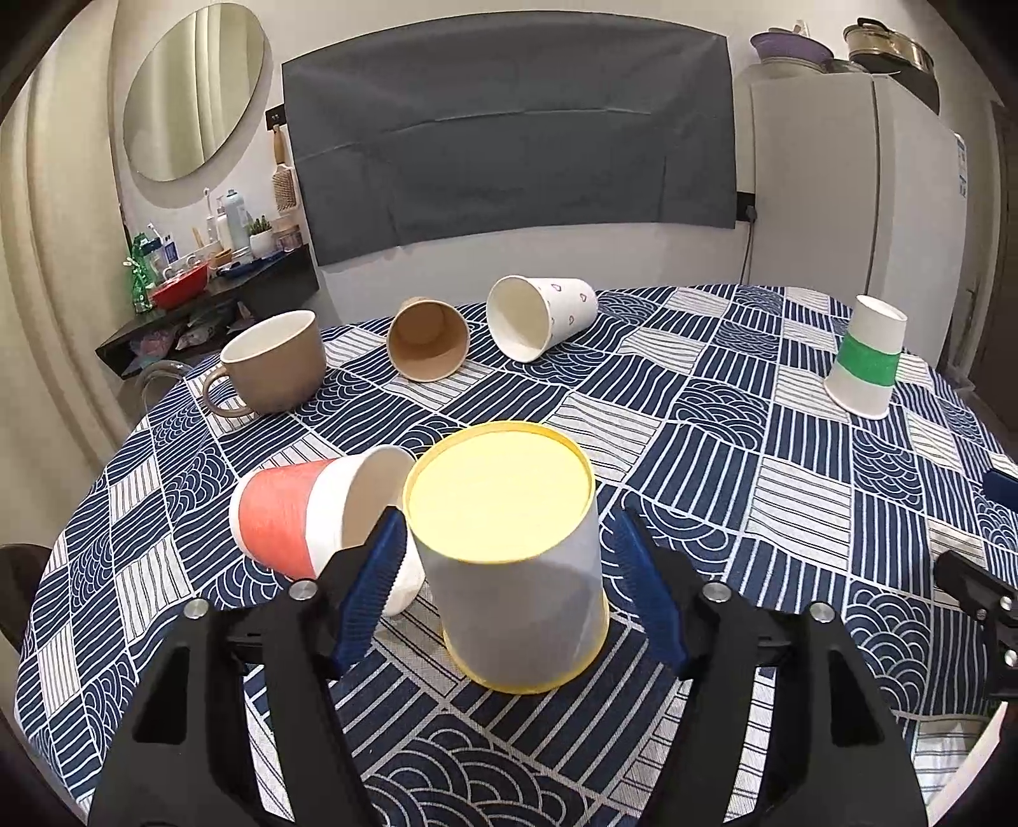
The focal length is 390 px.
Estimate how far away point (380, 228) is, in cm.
86.5
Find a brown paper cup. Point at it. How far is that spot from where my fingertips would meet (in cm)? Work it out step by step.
Where the fingertips would meet: at (507, 517), depth: about 13.1 cm
Brown paper cup: at (429, 334), depth: about 34.6 cm
Forward = object depth - fingertip depth = 34.6 - 13.1 = 21.5 cm
Right of the fingertips: about -7.0 cm
Down from the fingertips: about -10.8 cm
Distance = sqrt(forward^2 + right^2 + down^2) = sqrt(21.5^2 + (-7.0)^2 + (-10.8)^2) = 25.1 cm
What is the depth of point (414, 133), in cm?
72.9
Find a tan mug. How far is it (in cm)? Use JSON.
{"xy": [273, 366], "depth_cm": 27.8}
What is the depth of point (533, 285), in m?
0.299
